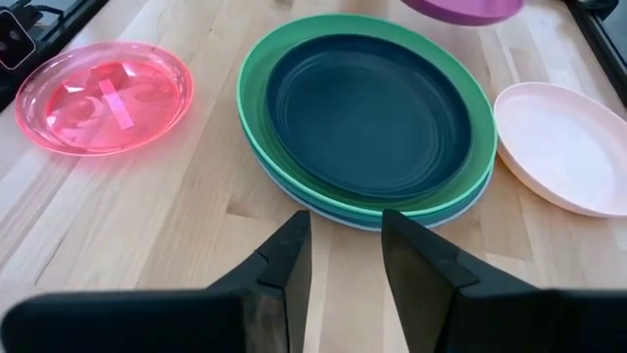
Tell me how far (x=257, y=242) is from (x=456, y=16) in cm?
31.6

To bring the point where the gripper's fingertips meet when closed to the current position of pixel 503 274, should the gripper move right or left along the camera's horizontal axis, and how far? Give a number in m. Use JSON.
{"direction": "right", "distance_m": 0.028}

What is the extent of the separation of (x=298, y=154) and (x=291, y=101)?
61mm

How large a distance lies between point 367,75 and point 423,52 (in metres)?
0.071

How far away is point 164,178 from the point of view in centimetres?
28.0

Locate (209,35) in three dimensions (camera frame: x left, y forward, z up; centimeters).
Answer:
(13.1, 39.6, 17.6)

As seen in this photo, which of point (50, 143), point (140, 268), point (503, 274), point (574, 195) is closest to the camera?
point (503, 274)

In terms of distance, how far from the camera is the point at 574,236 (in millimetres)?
305

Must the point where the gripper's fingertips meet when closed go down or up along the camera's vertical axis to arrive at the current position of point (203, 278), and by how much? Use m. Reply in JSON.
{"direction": "down", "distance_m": 0.059}

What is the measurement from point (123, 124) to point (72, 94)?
67 millimetres

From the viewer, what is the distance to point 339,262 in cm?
26.1

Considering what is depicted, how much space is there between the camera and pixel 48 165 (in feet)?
0.896

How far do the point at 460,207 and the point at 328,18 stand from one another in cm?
24.1

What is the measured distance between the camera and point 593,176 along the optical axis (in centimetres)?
35.1

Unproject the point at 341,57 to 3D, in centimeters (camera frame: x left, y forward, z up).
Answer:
(-3.0, 34.5, 12.9)

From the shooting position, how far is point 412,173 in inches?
11.34

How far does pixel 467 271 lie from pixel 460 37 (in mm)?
501

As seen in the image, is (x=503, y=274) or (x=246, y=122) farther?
(x=246, y=122)

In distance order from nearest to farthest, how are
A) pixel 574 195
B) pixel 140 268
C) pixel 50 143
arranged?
pixel 140 268
pixel 50 143
pixel 574 195

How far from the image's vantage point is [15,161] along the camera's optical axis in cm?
27.1

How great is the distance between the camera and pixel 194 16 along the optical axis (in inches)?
16.33

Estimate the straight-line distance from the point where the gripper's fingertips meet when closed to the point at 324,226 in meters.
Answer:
0.168

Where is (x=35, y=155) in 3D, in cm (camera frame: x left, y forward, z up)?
(24.4, 27.6, 1.9)

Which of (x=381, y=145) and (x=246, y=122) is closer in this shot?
(x=246, y=122)

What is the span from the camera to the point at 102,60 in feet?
1.119

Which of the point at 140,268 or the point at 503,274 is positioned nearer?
the point at 503,274

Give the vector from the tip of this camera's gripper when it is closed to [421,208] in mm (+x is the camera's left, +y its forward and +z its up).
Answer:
(-76, 146, -7)
